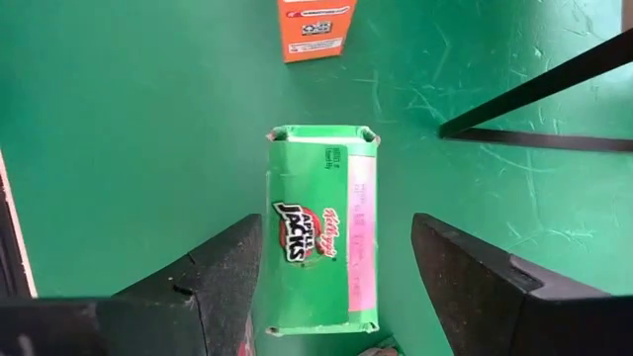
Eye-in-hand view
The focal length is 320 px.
> Vertically, in the gripper's view, how far is the orange box near (315, 20) from the jaws' center line? Give it in millimetres. No need to be exact.
up 75
> Give the horizontal offset in the image from the fingertips to the green cereal box near (319, 260). Give it in millimetres. No need to be exact.
left 9
> From the tips of the fingers, how far forward along the approach axis is the orange box near (315, 20)? Give it in millimetres. No need to be exact. Digits only.
105
> Along the gripper frame's vertical axis, how far is the green cereal box near (319, 260) from where the gripper points? Give it in millimetres. No need to be exact.
down 2
